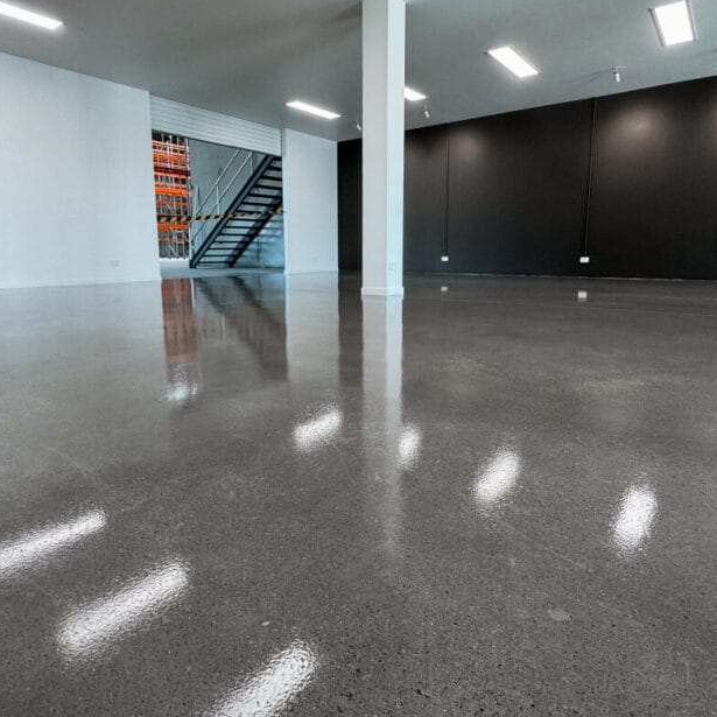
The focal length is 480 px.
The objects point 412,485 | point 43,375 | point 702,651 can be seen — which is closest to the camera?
point 702,651

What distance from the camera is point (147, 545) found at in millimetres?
900

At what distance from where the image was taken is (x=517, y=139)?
978 cm

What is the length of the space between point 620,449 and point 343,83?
8008 mm

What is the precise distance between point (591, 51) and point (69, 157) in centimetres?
796

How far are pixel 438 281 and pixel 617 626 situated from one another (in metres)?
8.25

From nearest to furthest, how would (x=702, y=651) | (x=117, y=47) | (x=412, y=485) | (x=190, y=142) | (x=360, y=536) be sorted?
(x=702, y=651), (x=360, y=536), (x=412, y=485), (x=117, y=47), (x=190, y=142)

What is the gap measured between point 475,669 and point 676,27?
8.00m

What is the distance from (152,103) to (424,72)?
4829 millimetres

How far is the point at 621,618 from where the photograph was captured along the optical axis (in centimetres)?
72

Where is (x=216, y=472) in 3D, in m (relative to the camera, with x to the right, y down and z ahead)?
(-0.35, 0.27, 1.19)

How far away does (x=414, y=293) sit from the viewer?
6296mm

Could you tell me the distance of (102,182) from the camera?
25.3ft

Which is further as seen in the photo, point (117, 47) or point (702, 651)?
point (117, 47)

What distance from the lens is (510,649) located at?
668 mm

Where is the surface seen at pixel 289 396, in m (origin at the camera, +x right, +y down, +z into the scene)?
(-0.25, 0.14, 1.79)

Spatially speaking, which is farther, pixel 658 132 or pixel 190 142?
pixel 190 142

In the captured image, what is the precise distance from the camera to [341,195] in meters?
12.4

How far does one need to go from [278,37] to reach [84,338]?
5017 mm

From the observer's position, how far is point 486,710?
583mm

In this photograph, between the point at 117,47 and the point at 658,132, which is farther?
the point at 658,132

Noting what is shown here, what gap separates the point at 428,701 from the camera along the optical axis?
1.95 ft

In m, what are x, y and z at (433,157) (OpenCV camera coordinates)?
(1.73, -4.69, 10.93)
